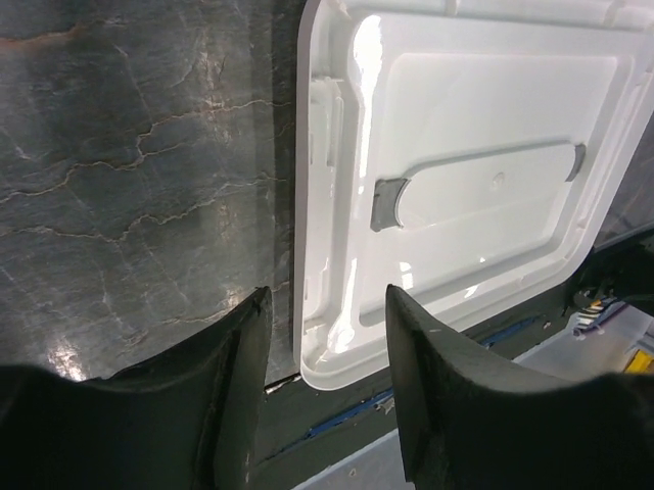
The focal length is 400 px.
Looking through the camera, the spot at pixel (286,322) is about 22 centimetres away.
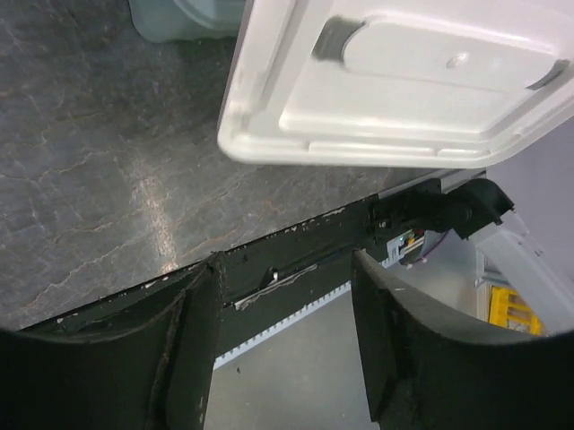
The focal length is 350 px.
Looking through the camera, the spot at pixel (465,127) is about 29 centimetres away.
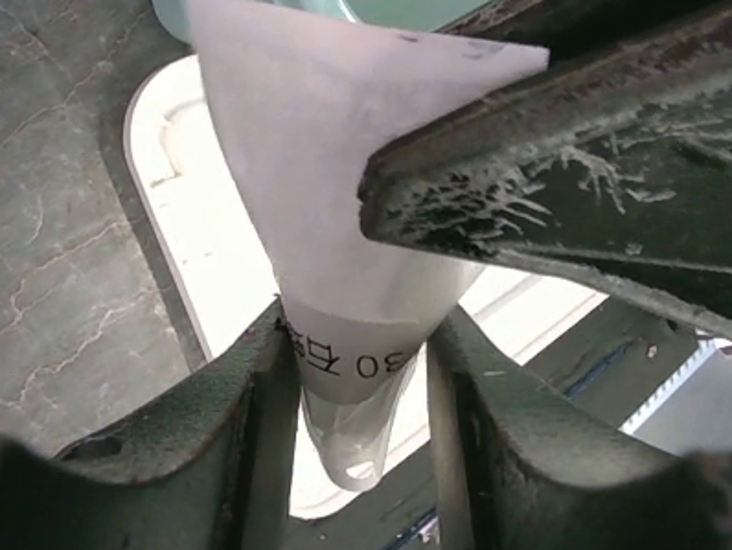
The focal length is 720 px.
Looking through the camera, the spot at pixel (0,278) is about 27 centimetres away.
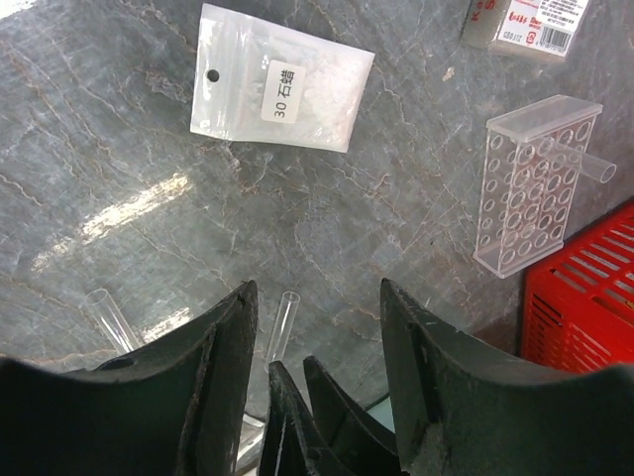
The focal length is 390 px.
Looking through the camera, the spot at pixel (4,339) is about 21 centimetres away.
